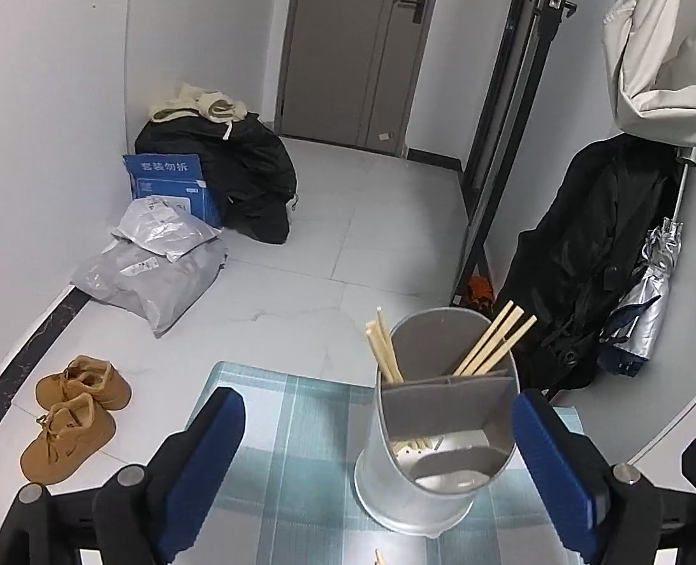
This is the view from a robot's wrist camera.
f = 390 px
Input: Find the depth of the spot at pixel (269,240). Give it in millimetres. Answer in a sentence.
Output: It's roughly 1400 millimetres from the lens.
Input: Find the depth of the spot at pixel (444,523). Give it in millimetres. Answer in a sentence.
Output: It's roughly 286 millimetres from the lens.
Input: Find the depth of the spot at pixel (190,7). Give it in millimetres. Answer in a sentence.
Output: It's roughly 1145 millimetres from the lens.
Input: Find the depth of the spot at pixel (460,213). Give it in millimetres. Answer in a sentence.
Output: It's roughly 1871 millimetres from the lens.
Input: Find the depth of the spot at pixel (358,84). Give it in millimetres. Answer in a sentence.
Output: It's roughly 2216 millimetres from the lens.
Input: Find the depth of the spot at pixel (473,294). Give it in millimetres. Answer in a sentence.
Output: It's roughly 1194 millimetres from the lens.
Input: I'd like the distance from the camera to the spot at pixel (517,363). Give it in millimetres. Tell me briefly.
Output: Somewhere near 580 millimetres.
